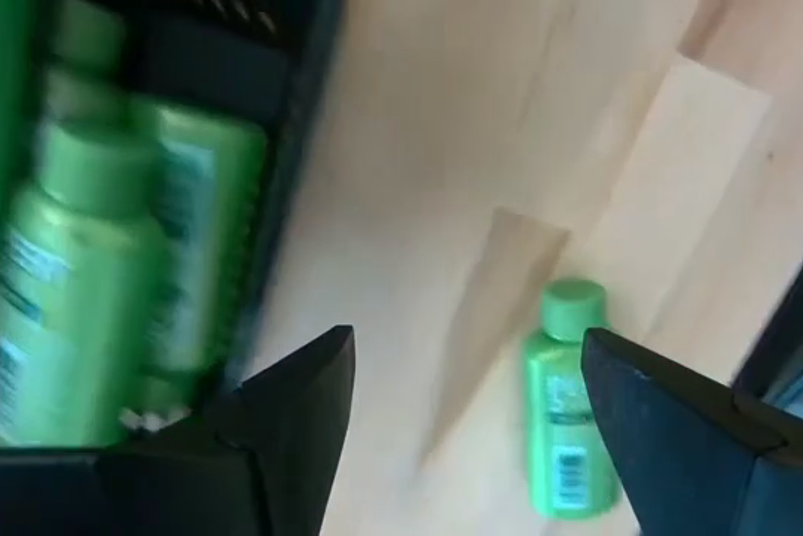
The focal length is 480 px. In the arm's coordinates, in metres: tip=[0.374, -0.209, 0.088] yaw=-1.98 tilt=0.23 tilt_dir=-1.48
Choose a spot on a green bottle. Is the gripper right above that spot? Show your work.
Green bottle: at (82, 267)
Where the gripper would land: (409, 274)
Offset right in the image ≈ -0.092 m
Offset up in the image ≈ 0.018 m
Image right, in the arm's axes = (cos(yaw), sin(yaw)) = (cos(-1.98), sin(-1.98)) = (-0.398, -0.917)
Image up, in the arm's axes = (-sin(yaw), cos(yaw)) = (0.917, -0.398)
Move = offset right · image right + offset up · image up = -0.092 · (-0.398, -0.917) + 0.018 · (0.917, -0.398) = (0.053, 0.077) m
Goal = tip + move = (0.374, -0.209) + (0.053, 0.077) = (0.427, -0.132) m
Distance to move = √(0.053² + 0.077²) = 0.093 m
Lined up (within 0.02 m)? 0.093 ≥ 0.02, so no
